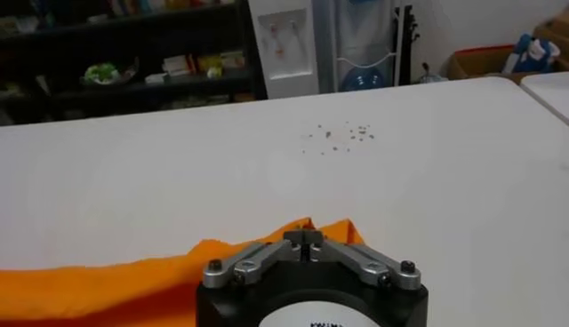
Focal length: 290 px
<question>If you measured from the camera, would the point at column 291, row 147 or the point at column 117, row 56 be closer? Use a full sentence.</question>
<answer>Of the point at column 291, row 147 and the point at column 117, row 56, the one in front from the camera's view is the point at column 291, row 147.</answer>
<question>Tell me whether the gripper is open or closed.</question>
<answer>The gripper is closed.</answer>
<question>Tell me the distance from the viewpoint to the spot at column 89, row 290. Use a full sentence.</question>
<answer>The range from the camera to the spot at column 89, row 290 is 11.9 inches.</answer>
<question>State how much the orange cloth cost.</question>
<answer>Can't tell from the photo</answer>
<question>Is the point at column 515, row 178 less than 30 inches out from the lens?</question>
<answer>Yes</answer>
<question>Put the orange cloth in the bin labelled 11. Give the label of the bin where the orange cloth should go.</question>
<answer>11</answer>
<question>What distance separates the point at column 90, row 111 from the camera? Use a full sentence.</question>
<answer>In camera coordinates, the point at column 90, row 111 has a depth of 86.5 inches.</answer>
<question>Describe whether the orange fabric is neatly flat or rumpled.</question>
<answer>Rumpled</answer>
